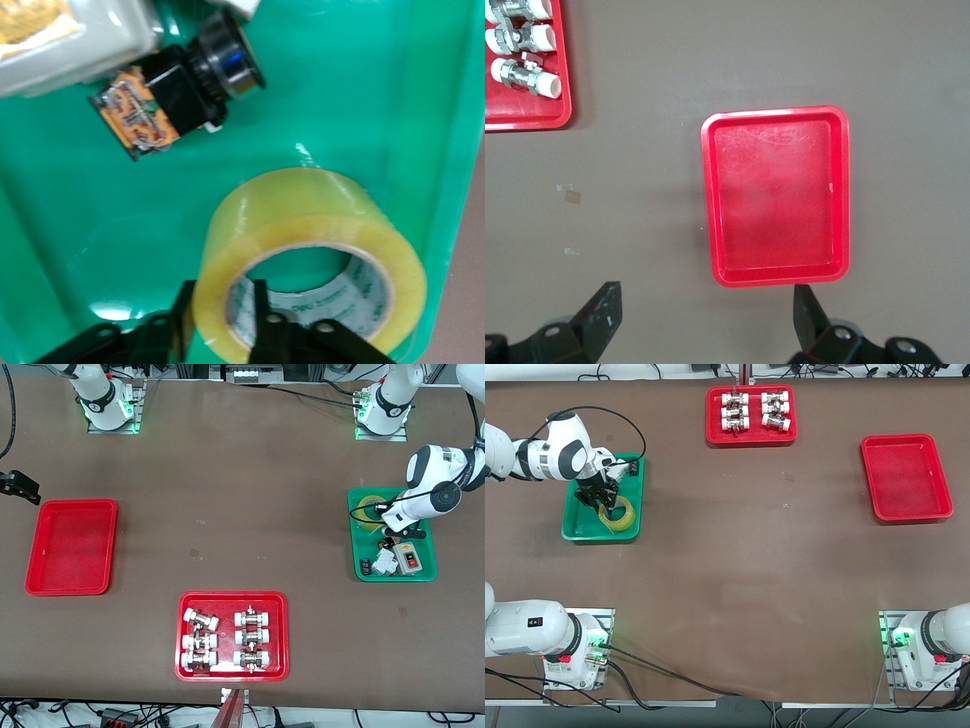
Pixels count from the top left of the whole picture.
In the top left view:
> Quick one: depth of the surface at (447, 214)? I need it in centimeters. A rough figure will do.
Roughly 14 cm
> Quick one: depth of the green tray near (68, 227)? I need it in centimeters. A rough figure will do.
Roughly 17 cm
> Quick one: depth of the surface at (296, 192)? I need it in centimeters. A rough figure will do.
Roughly 13 cm
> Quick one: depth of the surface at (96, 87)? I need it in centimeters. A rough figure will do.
Roughly 14 cm
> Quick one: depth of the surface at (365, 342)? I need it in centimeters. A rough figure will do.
Roughly 10 cm
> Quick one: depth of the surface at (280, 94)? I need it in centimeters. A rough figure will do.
Roughly 14 cm
